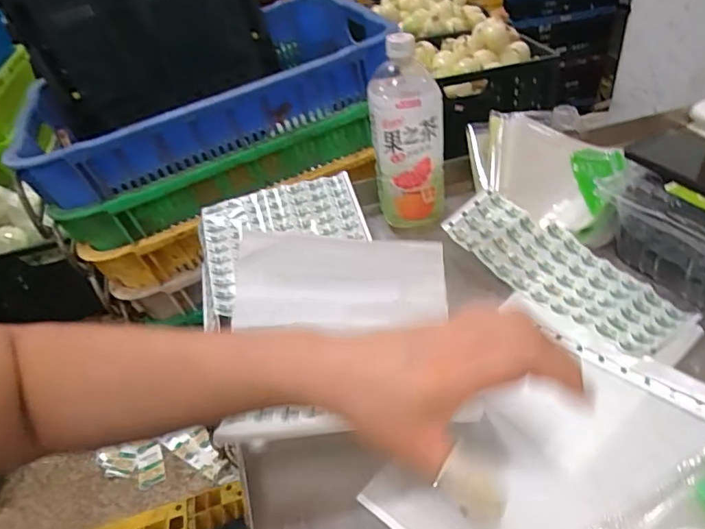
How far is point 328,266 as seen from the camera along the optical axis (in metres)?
0.489

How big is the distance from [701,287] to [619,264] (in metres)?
0.084

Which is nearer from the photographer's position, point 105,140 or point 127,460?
point 105,140

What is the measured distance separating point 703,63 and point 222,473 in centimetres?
160.7

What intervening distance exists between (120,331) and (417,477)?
0.781ft

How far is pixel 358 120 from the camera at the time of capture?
0.786 m

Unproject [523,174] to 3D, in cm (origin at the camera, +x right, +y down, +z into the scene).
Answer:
(23.6, -12.4, 65.7)

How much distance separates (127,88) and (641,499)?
1.002 m

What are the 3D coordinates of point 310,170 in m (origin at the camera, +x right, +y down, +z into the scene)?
(-0.065, -0.152, 0.817)

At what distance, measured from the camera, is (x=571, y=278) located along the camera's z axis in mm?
515

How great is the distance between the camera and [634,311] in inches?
18.15

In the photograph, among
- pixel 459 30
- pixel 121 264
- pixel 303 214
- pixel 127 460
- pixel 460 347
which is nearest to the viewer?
pixel 460 347

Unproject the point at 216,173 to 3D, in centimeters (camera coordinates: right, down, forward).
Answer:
(-20.1, -13.7, 77.5)

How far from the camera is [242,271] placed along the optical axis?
48.3 cm

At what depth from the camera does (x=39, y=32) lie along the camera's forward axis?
879mm

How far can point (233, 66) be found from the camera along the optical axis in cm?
99.0

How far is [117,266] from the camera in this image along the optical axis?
81.6 cm

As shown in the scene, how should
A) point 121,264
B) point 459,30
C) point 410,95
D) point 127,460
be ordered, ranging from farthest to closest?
point 459,30 → point 127,460 → point 121,264 → point 410,95

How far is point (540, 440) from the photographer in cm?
38.3

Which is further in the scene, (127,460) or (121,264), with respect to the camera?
(127,460)

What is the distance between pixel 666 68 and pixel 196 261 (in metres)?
1.353

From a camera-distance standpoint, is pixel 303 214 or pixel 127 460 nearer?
pixel 303 214

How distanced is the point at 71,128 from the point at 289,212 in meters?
0.537
